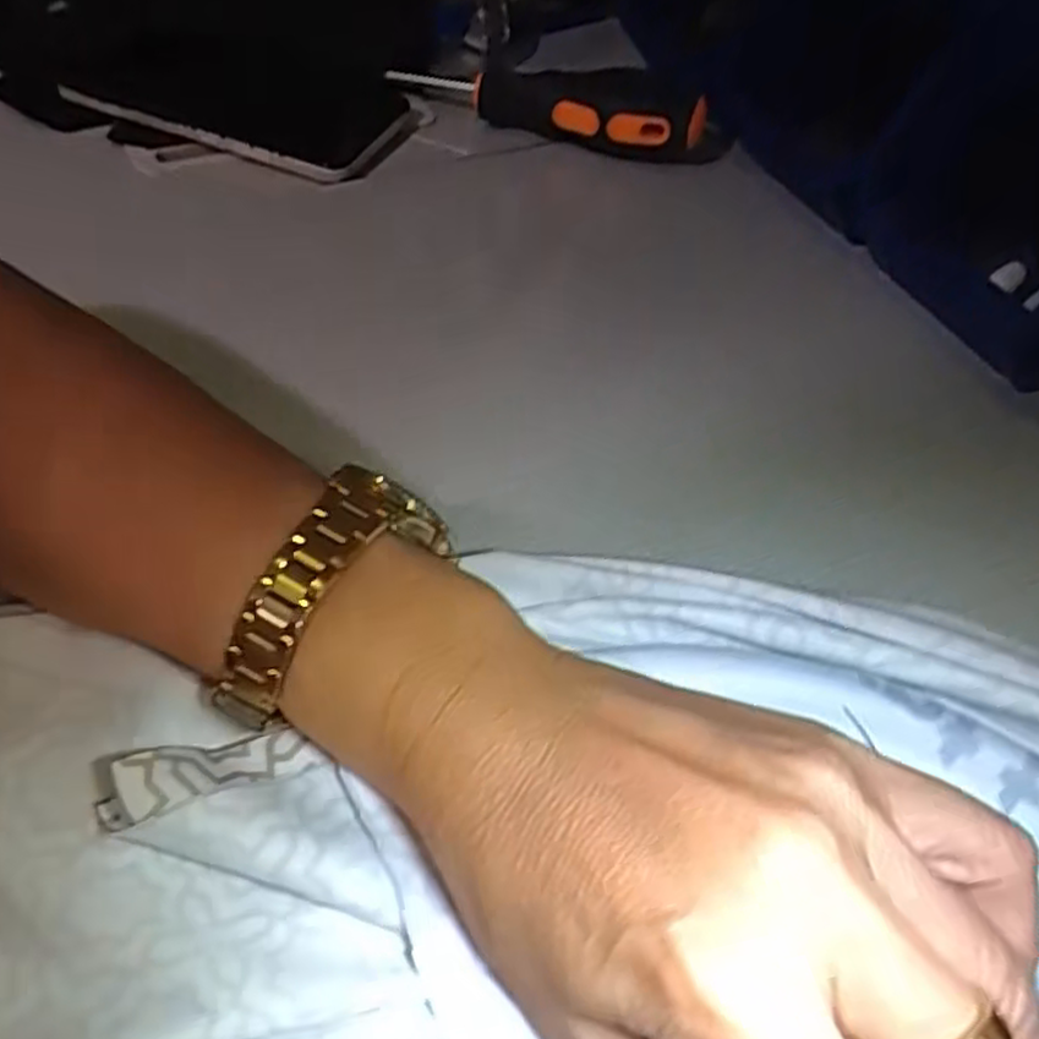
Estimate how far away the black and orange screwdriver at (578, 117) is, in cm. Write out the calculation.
Opposite edges: (384, 78), (714, 126)
Real size across the view: about 15.9 cm
Size in pixels = sqrt((714 - 384)^2 + (126 - 78)^2) = 333 px
Focal length: about 850 px
Depth = focal length * real size / size in pixels = 850 * 15.9 / 333 = 40.6 cm
